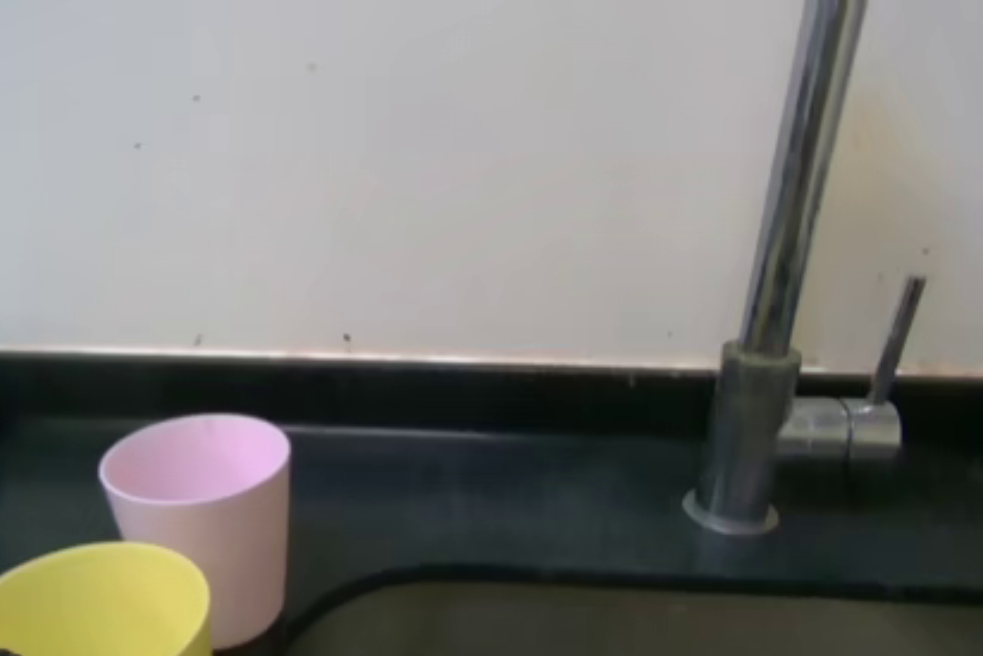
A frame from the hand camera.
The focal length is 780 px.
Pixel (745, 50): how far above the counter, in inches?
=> 8.7 in
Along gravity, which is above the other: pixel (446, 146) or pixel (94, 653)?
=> pixel (446, 146)
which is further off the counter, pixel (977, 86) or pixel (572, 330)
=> pixel (977, 86)
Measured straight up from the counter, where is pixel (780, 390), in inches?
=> 3.1 in
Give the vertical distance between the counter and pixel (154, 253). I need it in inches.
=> 4.2 in
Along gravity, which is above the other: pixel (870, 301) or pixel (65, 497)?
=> pixel (870, 301)
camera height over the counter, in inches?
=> 9.5 in
